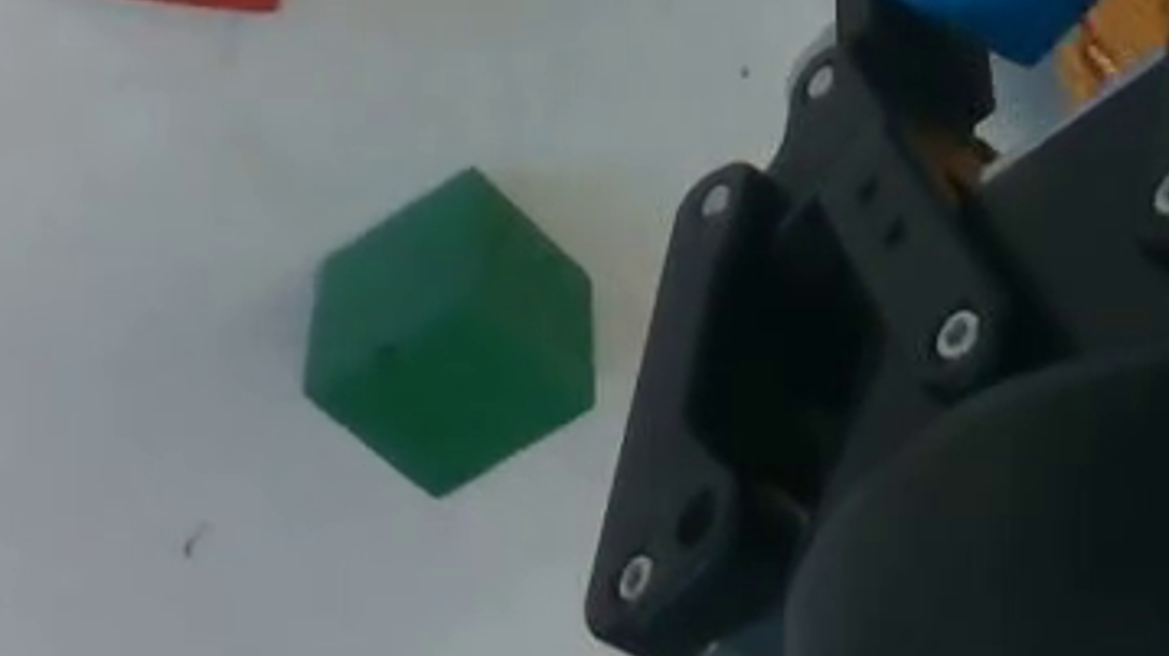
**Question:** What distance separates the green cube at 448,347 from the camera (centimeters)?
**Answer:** 46.4 cm

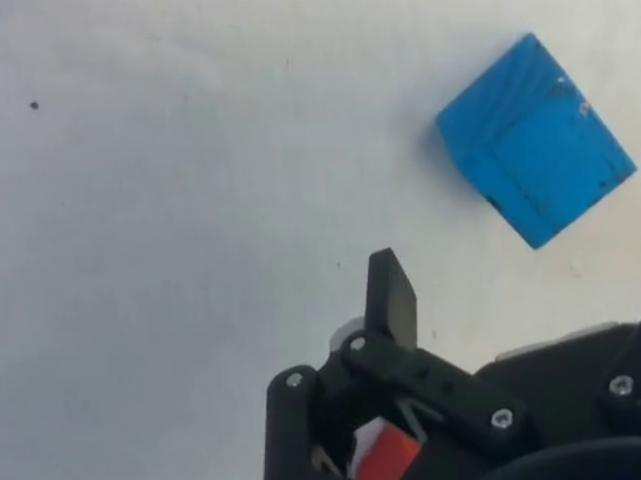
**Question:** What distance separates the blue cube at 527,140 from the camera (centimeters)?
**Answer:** 29.2 cm

